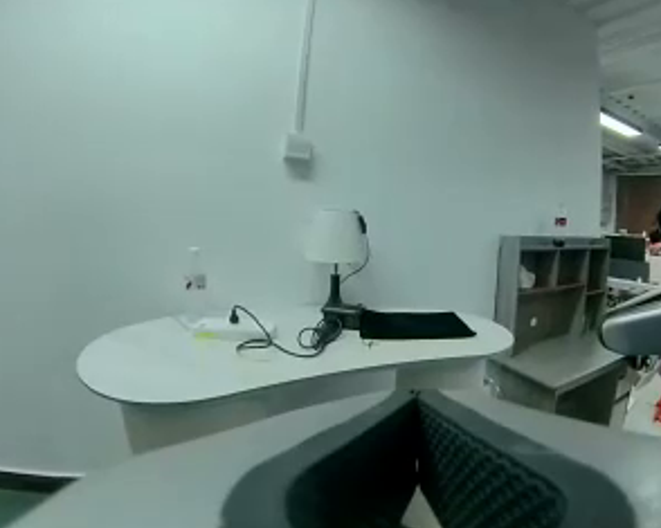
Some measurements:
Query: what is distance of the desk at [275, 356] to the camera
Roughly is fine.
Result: 3 ft
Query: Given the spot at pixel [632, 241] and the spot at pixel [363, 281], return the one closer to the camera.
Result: the spot at pixel [363, 281]
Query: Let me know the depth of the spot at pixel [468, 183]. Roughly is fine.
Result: 5 ft
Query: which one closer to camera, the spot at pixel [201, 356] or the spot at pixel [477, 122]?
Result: the spot at pixel [201, 356]
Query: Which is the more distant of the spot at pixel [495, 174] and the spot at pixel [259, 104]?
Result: the spot at pixel [495, 174]
